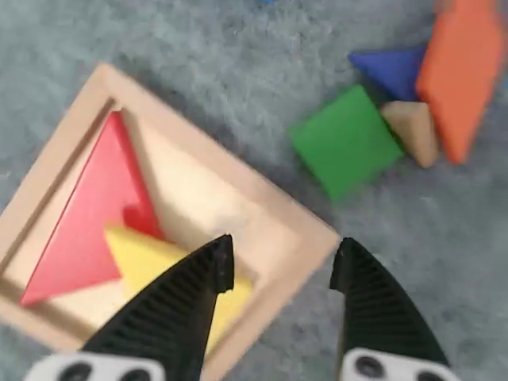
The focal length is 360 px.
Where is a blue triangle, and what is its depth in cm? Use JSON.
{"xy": [390, 67], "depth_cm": 14.4}
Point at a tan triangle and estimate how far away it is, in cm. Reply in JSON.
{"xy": [413, 131], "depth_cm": 13.6}
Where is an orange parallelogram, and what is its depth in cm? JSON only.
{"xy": [464, 72], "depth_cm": 13.6}
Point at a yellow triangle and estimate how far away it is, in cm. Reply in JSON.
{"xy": [147, 258], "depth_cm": 15.0}
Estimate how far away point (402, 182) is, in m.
0.17
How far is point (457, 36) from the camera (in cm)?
13.2
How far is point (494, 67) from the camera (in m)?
0.14
